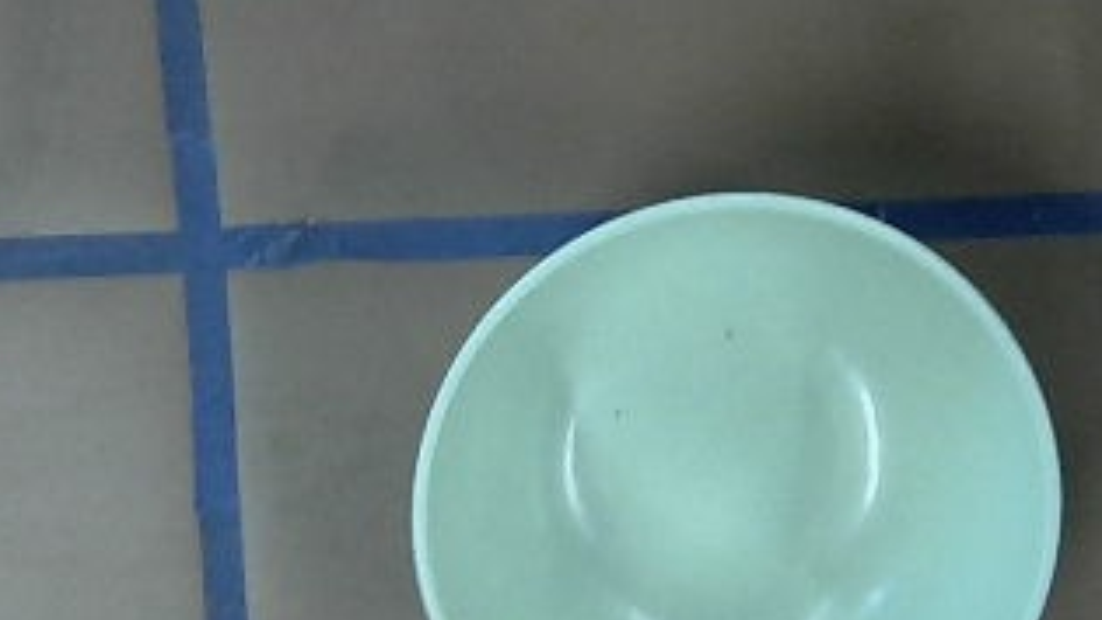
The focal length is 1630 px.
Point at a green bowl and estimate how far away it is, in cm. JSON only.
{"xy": [736, 502], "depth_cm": 39.2}
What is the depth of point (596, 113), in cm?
38.1
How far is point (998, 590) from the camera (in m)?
0.35
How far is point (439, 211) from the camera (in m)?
0.38
